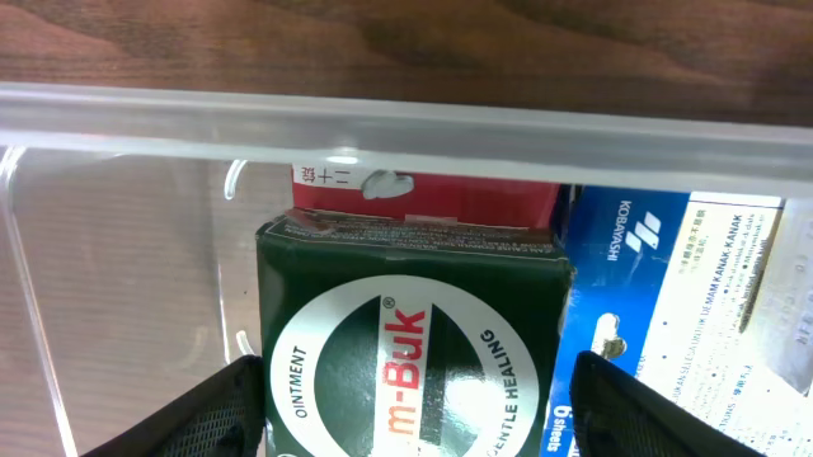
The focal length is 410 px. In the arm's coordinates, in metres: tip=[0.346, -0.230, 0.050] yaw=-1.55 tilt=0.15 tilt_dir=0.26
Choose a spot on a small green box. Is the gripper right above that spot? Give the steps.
Small green box: at (410, 311)
Where the gripper would land: (405, 375)
Error right in the image ≈ 0.001 m
Error up in the image ≈ 0.022 m
Image right, in the arm's axes = (cos(yaw), sin(yaw)) = (cos(-1.55), sin(-1.55)) = (0.021, -1.000)
Image up, in the arm's axes = (-sin(yaw), cos(yaw)) = (1.000, 0.021)
Move = error right × image right + error up × image up = 0.001 × (0.021, -1.000) + 0.022 × (1.000, 0.021) = (0.022, -0.001) m
New position = tip + move = (0.346, -0.230) + (0.022, -0.001) = (0.368, -0.231) m
Distance to move = √(0.022² + (-0.001)²) = 0.022 m
Lined up (within 0.02 m)? 0.022 ≥ 0.02, so no
